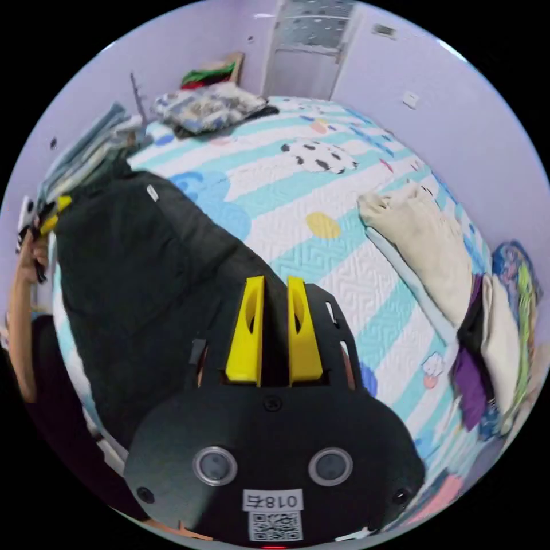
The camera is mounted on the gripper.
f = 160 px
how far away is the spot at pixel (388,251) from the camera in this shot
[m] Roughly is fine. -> Along the camera's viewing axis, the spot at pixel (388,251) is 0.23 m out.
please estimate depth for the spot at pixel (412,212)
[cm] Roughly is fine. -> Relative to the camera, the spot at pixel (412,212) sits at a depth of 23 cm.
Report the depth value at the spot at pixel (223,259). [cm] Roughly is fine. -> From the lens, the spot at pixel (223,259) is about 17 cm away.
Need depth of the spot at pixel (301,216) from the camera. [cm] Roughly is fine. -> The z-distance from the camera to the spot at pixel (301,216) is 24 cm.
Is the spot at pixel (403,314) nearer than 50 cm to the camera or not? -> Yes
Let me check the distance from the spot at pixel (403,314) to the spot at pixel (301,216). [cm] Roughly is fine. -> Measured in 3D, the distance from the spot at pixel (403,314) to the spot at pixel (301,216) is 23 cm.
